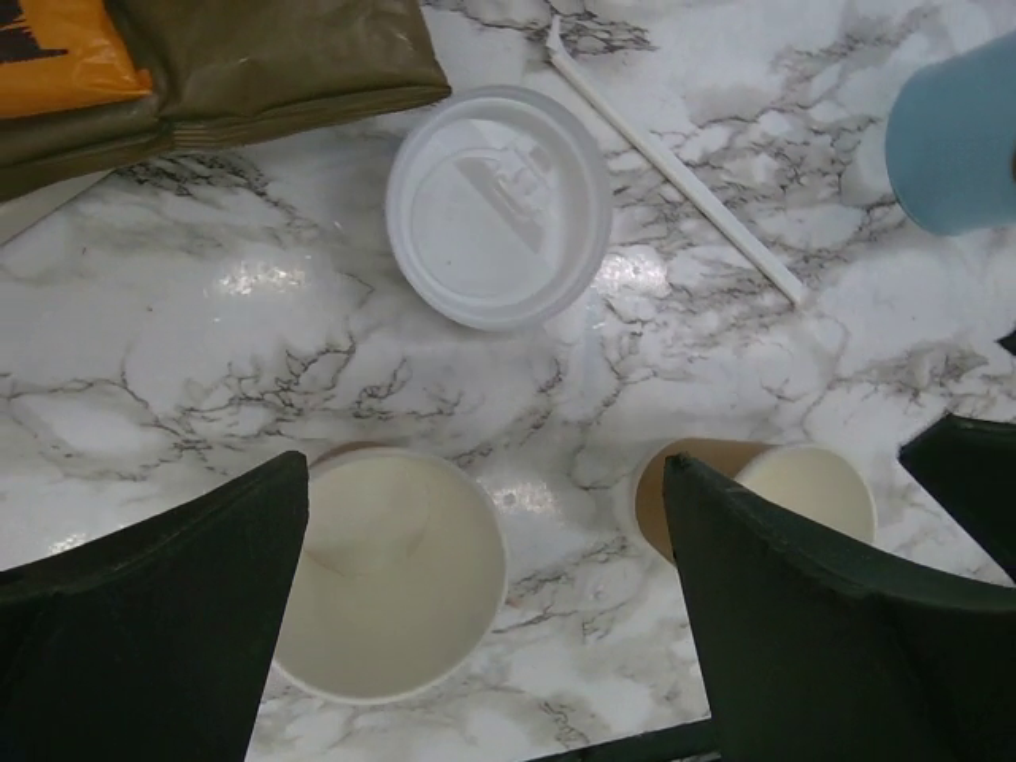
Measured from the camera, the taller light-blue cup is 33.7 centimetres away.
The physical width of the white lid at (499, 183) comes out to 9.2 centimetres.
The z-distance from the camera to the white lid at (499, 183) is 25.0 centimetres.
